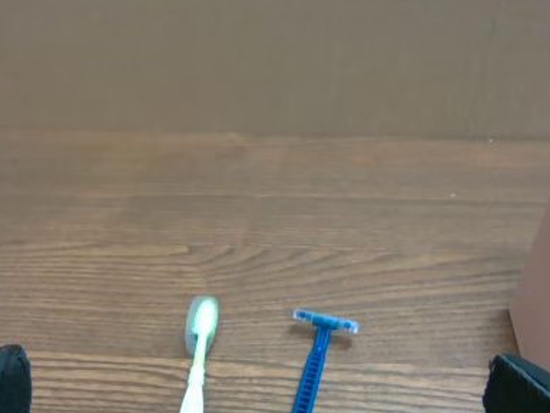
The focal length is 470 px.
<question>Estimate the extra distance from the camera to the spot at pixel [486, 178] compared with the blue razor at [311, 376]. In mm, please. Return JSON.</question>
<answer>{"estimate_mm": 236}</answer>
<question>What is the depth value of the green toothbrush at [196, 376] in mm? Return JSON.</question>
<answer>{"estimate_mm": 270}</answer>
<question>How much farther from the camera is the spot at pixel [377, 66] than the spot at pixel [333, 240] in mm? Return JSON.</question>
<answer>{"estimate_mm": 150}</answer>
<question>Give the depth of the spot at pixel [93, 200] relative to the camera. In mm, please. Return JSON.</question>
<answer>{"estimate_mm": 468}</answer>
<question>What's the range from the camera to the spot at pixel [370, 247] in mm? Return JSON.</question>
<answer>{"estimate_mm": 408}</answer>
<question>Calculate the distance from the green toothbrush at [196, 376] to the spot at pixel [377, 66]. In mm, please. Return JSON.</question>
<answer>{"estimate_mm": 433}</answer>
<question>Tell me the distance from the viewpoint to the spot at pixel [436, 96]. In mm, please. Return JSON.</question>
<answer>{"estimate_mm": 583}</answer>
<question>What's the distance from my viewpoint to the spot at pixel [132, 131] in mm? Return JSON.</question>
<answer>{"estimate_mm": 617}</answer>
